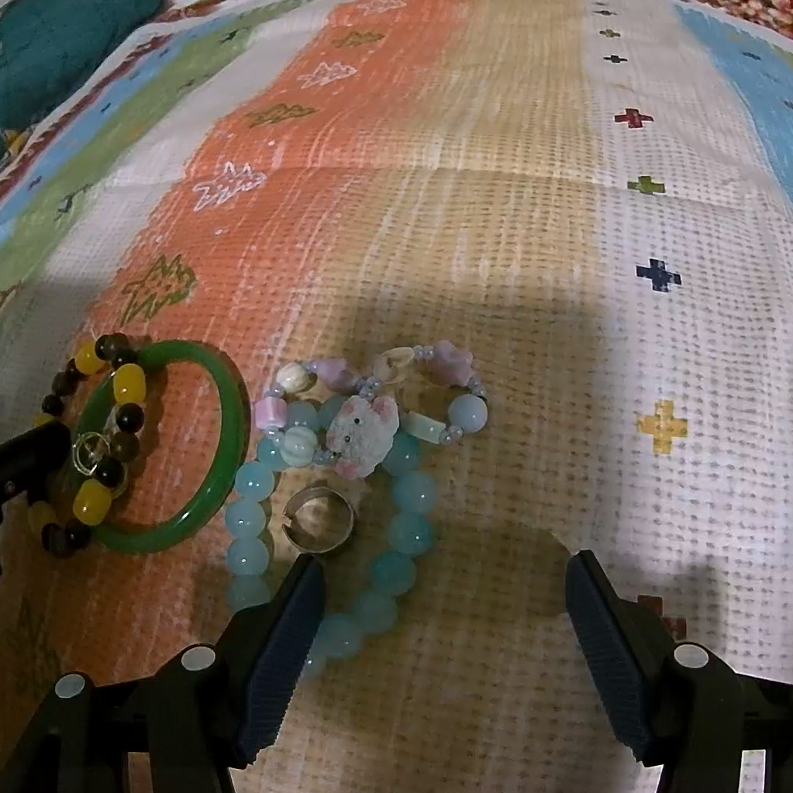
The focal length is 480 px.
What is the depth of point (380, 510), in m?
0.124
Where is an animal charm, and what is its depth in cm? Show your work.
Location: (366, 426)
Endpoints: (347, 478), (372, 400)
Size in the image = √((372 - 347)² + (478 - 400)²) = 82 px
Real size ≈ 2.1 cm
Distance from the camera = focal length · real size / size in the image = 480 · 2.1 / 82 = 12.3 cm
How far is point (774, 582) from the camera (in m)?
0.107
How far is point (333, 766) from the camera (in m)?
0.098
